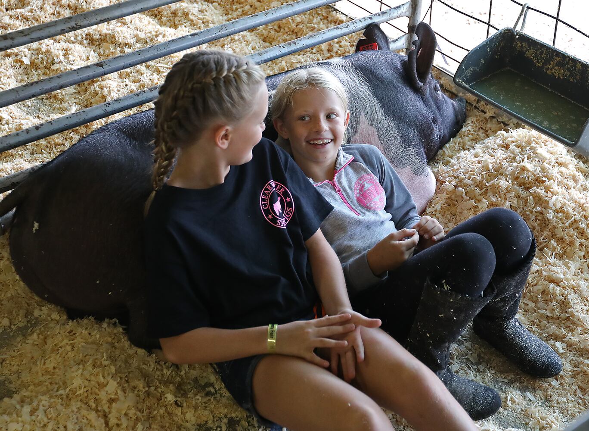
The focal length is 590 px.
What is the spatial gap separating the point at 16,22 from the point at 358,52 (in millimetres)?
2026

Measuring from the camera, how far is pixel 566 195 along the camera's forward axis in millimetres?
2066

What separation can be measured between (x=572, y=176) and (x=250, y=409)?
150 centimetres

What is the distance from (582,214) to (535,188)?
18 cm

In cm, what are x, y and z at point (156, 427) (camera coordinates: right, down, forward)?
(-36, 54, 152)

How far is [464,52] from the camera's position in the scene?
11.8ft

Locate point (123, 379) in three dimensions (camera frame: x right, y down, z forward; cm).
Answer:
(-46, 44, 160)

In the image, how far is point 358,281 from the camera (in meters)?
1.54

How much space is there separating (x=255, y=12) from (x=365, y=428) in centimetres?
306

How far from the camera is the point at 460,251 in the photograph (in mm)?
1386

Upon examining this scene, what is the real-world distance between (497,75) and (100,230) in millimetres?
1617

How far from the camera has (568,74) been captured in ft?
6.82

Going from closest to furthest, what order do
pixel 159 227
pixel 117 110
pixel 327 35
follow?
pixel 159 227 < pixel 117 110 < pixel 327 35

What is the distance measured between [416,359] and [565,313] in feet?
2.57

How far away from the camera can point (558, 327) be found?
1822 mm

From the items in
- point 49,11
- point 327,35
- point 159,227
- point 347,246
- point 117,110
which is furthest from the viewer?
point 49,11

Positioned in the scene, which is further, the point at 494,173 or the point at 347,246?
the point at 494,173

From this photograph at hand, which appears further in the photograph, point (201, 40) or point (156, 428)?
point (201, 40)

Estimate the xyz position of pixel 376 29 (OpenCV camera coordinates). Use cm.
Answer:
(36, -82, 261)

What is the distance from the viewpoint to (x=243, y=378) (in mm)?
1323

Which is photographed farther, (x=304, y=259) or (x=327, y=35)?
(x=327, y=35)

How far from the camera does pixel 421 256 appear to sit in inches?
57.9

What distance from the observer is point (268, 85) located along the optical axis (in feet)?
6.61
